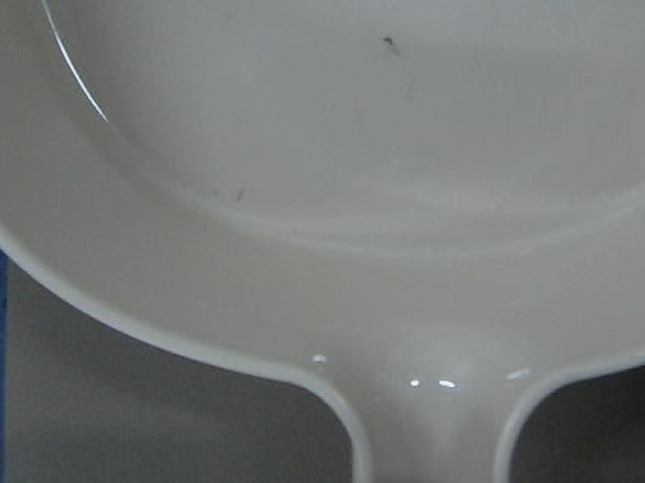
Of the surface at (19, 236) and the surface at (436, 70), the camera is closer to the surface at (19, 236).
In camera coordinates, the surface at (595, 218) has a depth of seventeen centimetres.
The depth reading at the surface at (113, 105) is nineteen centimetres.
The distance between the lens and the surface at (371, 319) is sixteen centimetres.
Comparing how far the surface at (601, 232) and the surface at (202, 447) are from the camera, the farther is the surface at (202, 447).
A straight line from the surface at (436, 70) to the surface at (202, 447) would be twelve centimetres long.
